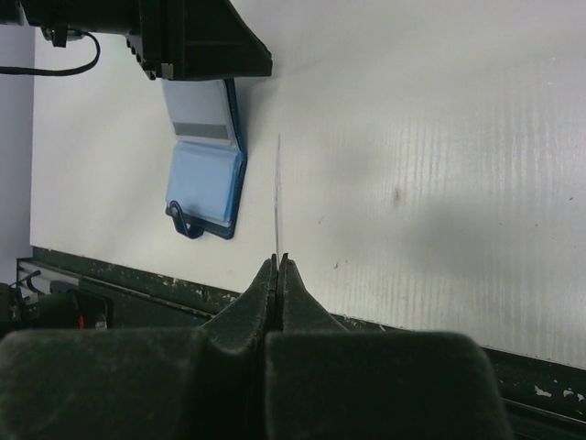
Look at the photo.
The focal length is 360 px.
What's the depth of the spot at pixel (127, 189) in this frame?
451 mm
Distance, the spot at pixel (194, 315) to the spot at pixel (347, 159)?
227 mm
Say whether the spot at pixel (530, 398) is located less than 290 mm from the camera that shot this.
yes
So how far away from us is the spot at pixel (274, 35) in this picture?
305 mm
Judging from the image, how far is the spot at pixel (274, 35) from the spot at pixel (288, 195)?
139 mm
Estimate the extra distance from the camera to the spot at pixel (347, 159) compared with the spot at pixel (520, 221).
66 mm
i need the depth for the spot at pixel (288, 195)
294 mm
